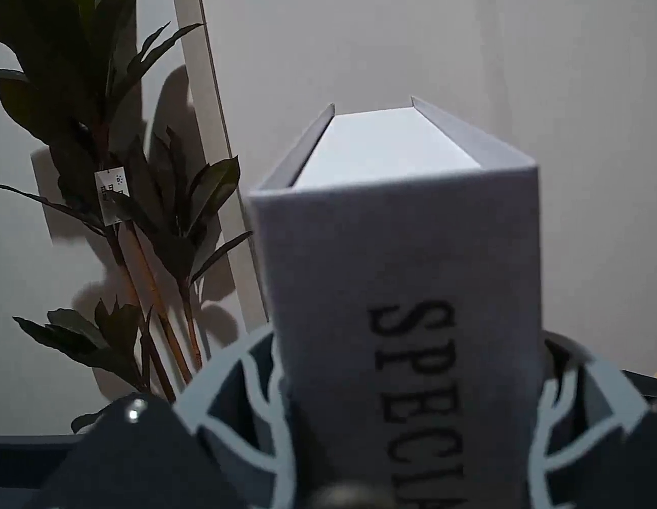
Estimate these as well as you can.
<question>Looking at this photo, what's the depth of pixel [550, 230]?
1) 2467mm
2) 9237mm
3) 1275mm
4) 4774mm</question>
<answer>3) 1275mm</answer>
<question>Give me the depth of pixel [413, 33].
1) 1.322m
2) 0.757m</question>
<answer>1) 1.322m</answer>
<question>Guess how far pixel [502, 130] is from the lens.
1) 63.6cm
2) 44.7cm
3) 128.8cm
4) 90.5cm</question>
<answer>3) 128.8cm</answer>
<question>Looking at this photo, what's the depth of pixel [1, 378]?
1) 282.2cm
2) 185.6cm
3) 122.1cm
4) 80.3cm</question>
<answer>2) 185.6cm</answer>
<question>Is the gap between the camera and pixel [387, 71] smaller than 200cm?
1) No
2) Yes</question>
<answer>2) Yes</answer>
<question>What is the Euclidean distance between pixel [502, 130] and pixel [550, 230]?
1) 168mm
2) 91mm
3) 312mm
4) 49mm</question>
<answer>3) 312mm</answer>
